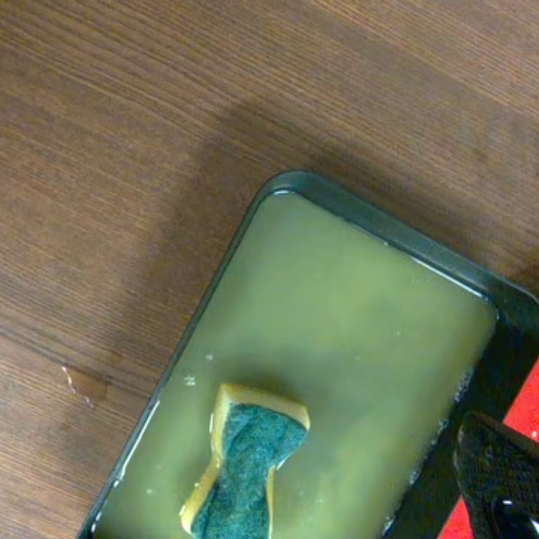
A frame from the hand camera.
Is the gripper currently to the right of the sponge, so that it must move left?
no
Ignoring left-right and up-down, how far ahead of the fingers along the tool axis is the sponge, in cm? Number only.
14.5
